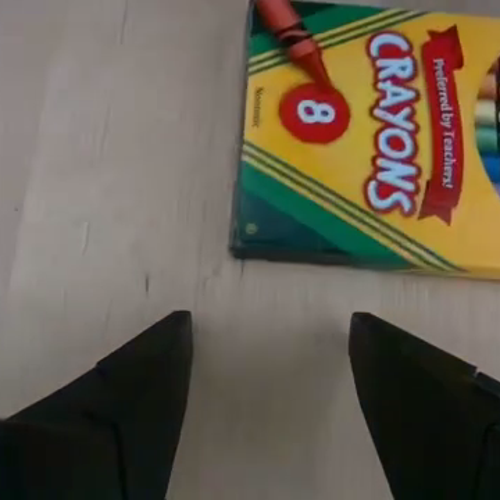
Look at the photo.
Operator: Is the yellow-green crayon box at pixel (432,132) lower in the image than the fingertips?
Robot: No.
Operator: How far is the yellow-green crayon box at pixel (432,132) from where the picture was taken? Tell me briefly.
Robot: About 11.4 cm.
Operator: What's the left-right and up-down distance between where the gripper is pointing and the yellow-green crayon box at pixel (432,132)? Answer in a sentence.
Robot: Go 4.2 cm to the right and 4.6 cm up.
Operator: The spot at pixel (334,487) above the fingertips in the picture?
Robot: No.
